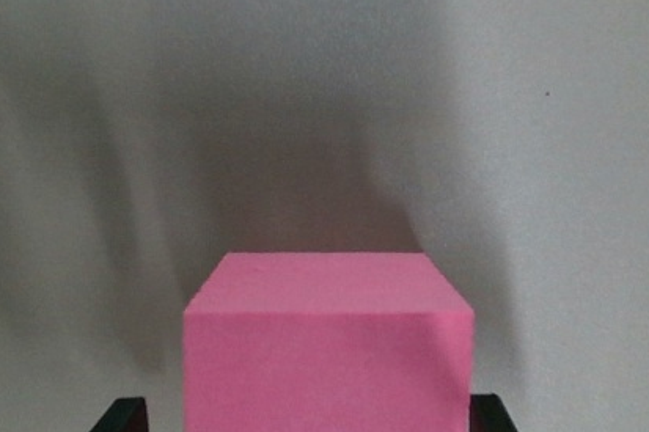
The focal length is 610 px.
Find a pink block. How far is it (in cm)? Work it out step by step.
Location: (330, 358)
Endpoints: (184, 407), (467, 407)
Size in the image = 467 − 184 = 283 px
Actual size ≈ 5.5 cm
Depth = focal length × actual size / size in the image = 610 × 5.5 / 283 = 11.9 cm
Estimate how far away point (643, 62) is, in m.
0.178
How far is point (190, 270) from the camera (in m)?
0.177
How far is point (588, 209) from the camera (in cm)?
18.0
